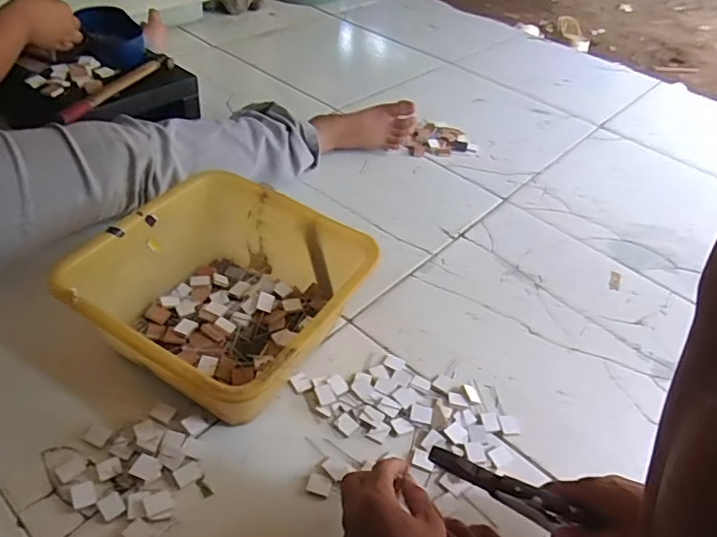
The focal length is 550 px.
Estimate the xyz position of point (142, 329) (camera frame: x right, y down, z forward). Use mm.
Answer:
(-256, 73, 657)

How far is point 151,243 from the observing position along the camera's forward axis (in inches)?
25.82

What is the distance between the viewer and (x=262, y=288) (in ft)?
2.297

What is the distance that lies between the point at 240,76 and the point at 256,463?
870mm

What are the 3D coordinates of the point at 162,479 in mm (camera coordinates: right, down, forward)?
(-188, 204, 534)

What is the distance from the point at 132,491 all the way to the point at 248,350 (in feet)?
0.608

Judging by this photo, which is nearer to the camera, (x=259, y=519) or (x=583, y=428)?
(x=259, y=519)

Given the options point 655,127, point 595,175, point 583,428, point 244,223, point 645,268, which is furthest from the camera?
point 655,127

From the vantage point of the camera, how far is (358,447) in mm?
587

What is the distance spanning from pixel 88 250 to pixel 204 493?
0.283 metres

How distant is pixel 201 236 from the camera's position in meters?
0.737

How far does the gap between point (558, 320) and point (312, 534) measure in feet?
1.415

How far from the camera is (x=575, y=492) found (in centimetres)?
47.1

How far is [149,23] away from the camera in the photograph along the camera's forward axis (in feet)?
3.800

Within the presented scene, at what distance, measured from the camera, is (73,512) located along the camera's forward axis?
1.662 ft

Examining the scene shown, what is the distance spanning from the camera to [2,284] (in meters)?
0.670

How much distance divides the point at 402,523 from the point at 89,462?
31.8 cm

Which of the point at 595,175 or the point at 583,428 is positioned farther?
the point at 595,175

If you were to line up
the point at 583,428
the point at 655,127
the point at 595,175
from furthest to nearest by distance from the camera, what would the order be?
1. the point at 655,127
2. the point at 595,175
3. the point at 583,428

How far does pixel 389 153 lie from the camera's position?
3.293 feet

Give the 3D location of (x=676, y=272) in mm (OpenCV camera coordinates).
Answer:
(488, 7, 851)

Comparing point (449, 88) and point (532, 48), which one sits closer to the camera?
point (449, 88)

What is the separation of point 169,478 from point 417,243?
47.5 centimetres
